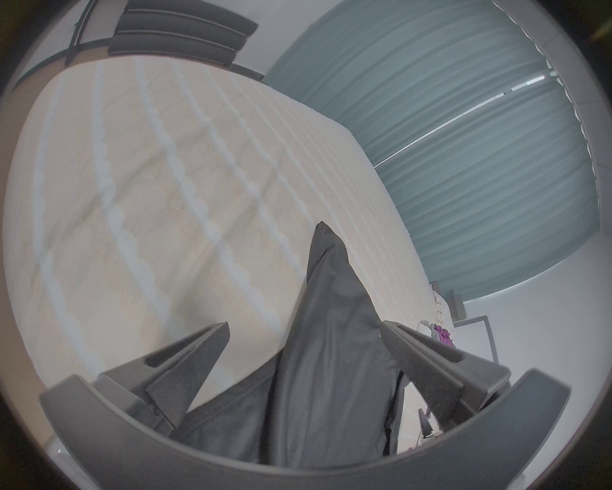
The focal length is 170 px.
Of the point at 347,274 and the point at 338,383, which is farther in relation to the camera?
the point at 347,274

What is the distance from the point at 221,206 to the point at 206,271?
74mm

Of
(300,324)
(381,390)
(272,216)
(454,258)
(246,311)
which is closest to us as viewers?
(246,311)

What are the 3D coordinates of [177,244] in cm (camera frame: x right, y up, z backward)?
(-11.3, 0.1, -12.4)

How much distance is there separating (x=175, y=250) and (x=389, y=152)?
1581 mm

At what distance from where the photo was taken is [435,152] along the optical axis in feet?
3.31

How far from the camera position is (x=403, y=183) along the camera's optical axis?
1.26 metres

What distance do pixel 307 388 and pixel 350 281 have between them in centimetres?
17.7

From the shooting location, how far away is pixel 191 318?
0.11m

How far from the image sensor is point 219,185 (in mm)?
175

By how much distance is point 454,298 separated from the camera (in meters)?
1.32

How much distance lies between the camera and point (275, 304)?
0.17m

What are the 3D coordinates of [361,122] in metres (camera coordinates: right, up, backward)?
(0.495, 1.076, -1.204)

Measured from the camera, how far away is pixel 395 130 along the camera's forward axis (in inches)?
43.36

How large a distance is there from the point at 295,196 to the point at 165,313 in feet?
0.78

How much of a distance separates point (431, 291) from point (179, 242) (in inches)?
61.14

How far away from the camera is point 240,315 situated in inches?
5.65

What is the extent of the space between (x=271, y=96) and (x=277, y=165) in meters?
0.33

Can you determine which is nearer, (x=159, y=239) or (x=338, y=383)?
(x=159, y=239)

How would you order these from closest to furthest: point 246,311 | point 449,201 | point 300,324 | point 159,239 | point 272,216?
point 159,239
point 246,311
point 300,324
point 272,216
point 449,201

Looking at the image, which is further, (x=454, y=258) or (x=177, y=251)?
(x=454, y=258)

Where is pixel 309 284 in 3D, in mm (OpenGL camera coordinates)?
(5, -50, -207)

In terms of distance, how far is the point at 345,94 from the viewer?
1.15 metres
